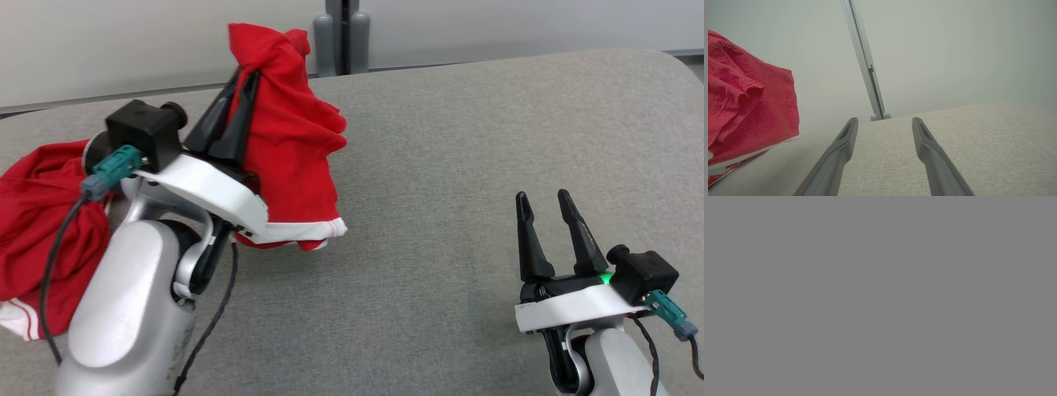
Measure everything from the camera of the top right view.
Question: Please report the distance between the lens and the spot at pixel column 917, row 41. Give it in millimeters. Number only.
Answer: 579

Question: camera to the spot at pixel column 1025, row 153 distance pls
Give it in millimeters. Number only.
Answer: 199

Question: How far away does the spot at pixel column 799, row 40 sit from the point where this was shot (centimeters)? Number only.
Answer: 61.0

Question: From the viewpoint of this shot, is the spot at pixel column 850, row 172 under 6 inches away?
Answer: Nope.

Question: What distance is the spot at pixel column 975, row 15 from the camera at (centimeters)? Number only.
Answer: 51.7

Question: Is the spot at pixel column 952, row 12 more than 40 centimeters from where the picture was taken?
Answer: Yep.

